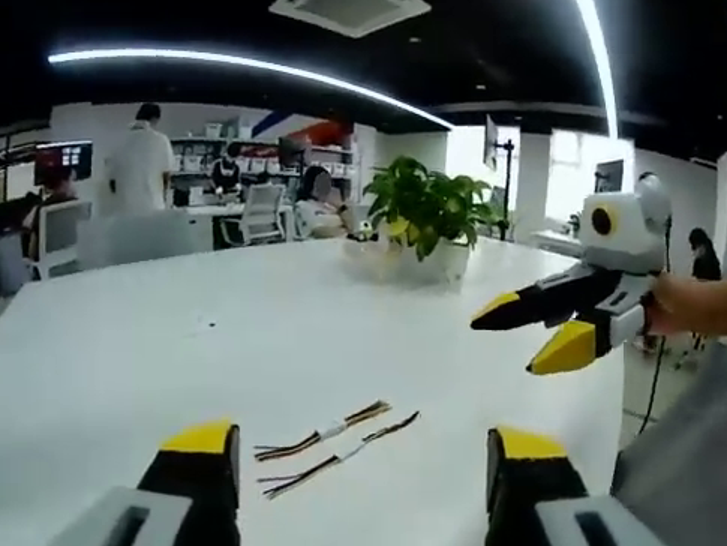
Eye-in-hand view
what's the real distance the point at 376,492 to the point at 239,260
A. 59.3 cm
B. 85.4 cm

B

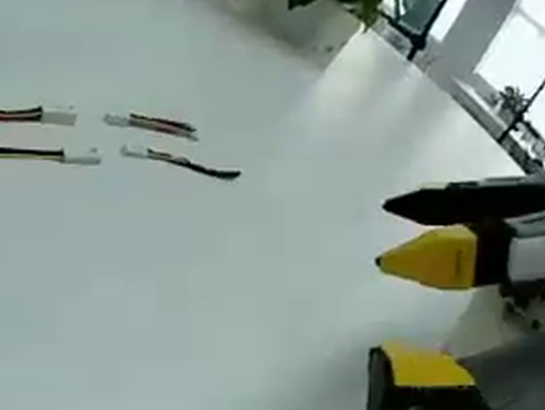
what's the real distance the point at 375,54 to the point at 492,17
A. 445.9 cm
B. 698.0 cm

A

